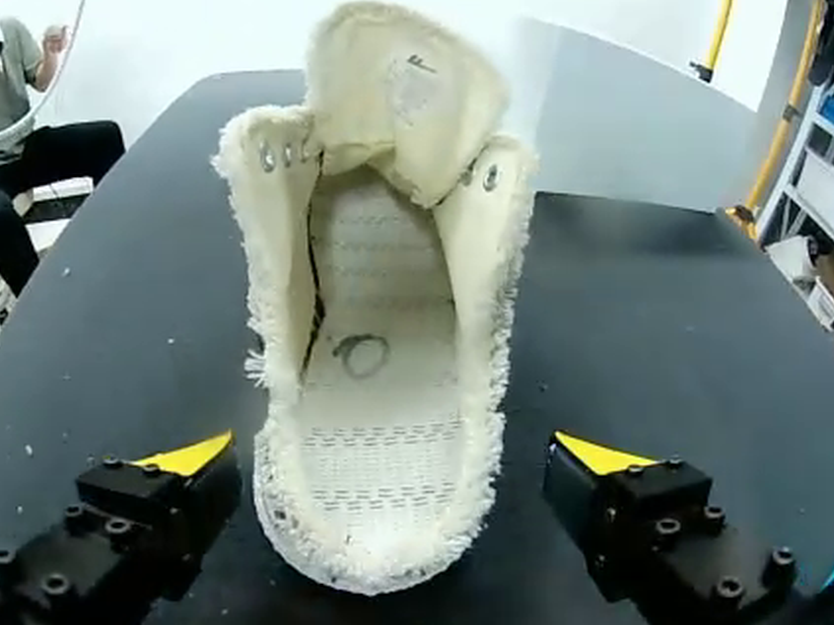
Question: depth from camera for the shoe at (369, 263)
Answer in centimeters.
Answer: 21.9

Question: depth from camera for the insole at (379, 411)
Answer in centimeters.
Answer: 15.1

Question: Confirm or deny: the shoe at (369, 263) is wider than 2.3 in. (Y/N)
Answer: Y

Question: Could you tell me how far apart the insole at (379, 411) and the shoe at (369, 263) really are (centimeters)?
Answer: 9.2

